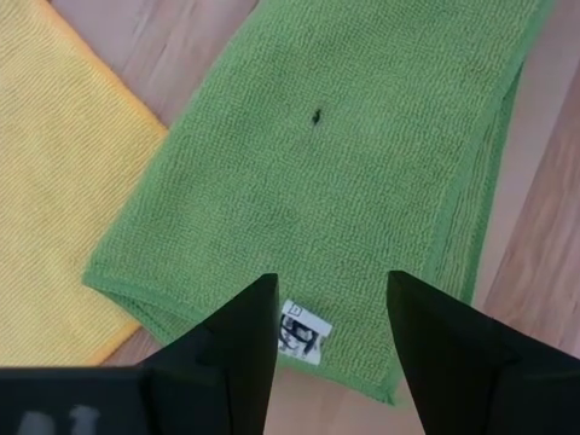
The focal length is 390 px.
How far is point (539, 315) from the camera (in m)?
0.18
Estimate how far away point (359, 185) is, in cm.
18.9
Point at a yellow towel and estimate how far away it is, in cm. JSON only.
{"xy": [32, 134], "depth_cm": 19.3}
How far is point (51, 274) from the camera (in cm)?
18.6
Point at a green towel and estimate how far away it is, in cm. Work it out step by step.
Location: (319, 180)
Edges: (178, 122), (488, 207)
Apparent size = sqrt((488 - 178)**2 + (207 - 122)**2) = 321 px
Real size ~ 15.2 cm
Depth = focal length * real size / apparent size = 390 * 15.2 / 321 = 18.5 cm
